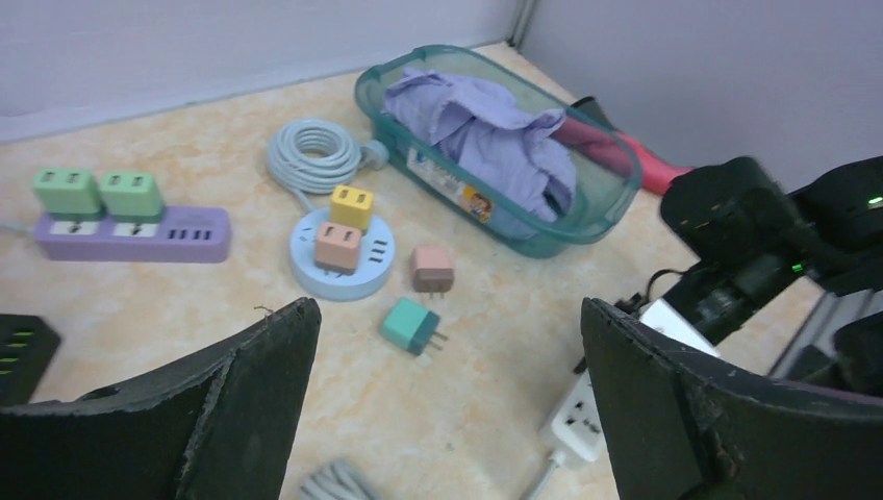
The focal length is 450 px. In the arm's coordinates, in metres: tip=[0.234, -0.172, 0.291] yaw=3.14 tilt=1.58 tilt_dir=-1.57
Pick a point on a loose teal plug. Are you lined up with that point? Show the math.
Loose teal plug: at (409, 325)
Where the gripper would land, going straight down: (382, 497)
Gap right in the image ≈ 0.011 m
Gap up in the image ≈ 0.144 m
Image right, in the arm's axes = (cos(yaw), sin(yaw)) = (cos(3.14), sin(3.14)) = (-1.000, 0.002)
Image up, in the arm's axes = (-sin(yaw), cos(yaw)) = (-0.002, -1.000)
Move = gap right * image right + gap up * image up = 0.011 * (-1.000, 0.002) + 0.144 * (-0.002, -1.000) = (-0.011, -0.144) m
New position = tip + move = (0.234, -0.172) + (-0.011, -0.144) = (0.223, -0.316) m
Distance to move = sqrt((-0.011)^2 + (-0.144)^2) = 0.144 m
Lined up (within 0.02 m)? 0.144 >= 0.02, so no
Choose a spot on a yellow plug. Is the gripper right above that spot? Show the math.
Yellow plug: at (352, 205)
Where the gripper would land, going straight down: (382, 497)
Gap right in the image ≈ -0.059 m
Gap up in the image ≈ 0.242 m
Image right, in the arm's axes = (cos(yaw), sin(yaw)) = (cos(3.14), sin(3.14)) = (-1.000, 0.002)
Image up, in the arm's axes = (-sin(yaw), cos(yaw)) = (-0.002, -1.000)
Move = gap right * image right + gap up * image up = -0.059 * (-1.000, 0.002) + 0.242 * (-0.002, -1.000) = (0.059, -0.242) m
New position = tip + move = (0.234, -0.172) + (0.059, -0.242) = (0.293, -0.414) m
Distance to move = sqrt(0.059^2 + (-0.242)^2) = 0.249 m
Lined up (within 0.02 m)? 0.249 >= 0.02, so no
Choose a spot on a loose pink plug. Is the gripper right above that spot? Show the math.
Loose pink plug: at (431, 268)
Where the gripper would land, going straight down: (382, 497)
Gap right in the image ≈ 0.030 m
Gap up in the image ≈ 0.215 m
Image right, in the arm's axes = (cos(yaw), sin(yaw)) = (cos(3.14), sin(3.14)) = (-1.000, 0.002)
Image up, in the arm's axes = (-sin(yaw), cos(yaw)) = (-0.002, -1.000)
Move = gap right * image right + gap up * image up = 0.030 * (-1.000, 0.002) + 0.215 * (-0.002, -1.000) = (-0.030, -0.215) m
New position = tip + move = (0.234, -0.172) + (-0.030, -0.215) = (0.204, -0.387) m
Distance to move = sqrt((-0.030)^2 + (-0.215)^2) = 0.217 m
Lined up (within 0.02 m)? 0.217 >= 0.02, so no
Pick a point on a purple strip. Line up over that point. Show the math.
Purple strip: at (135, 231)
Where the gripper would land, going straight down: (382, 497)
Gap right in the image ≈ -0.257 m
Gap up in the image ≈ 0.205 m
Image right, in the arm's axes = (cos(yaw), sin(yaw)) = (cos(3.14), sin(3.14)) = (-1.000, 0.002)
Image up, in the arm's axes = (-sin(yaw), cos(yaw)) = (-0.002, -1.000)
Move = gap right * image right + gap up * image up = -0.257 * (-1.000, 0.002) + 0.205 * (-0.002, -1.000) = (0.257, -0.206) m
New position = tip + move = (0.234, -0.172) + (0.257, -0.206) = (0.491, -0.378) m
Distance to move = sqrt(0.257^2 + (-0.206)^2) = 0.329 m
Lined up before moving (within 0.02 m)? 0.329 >= 0.02, so no
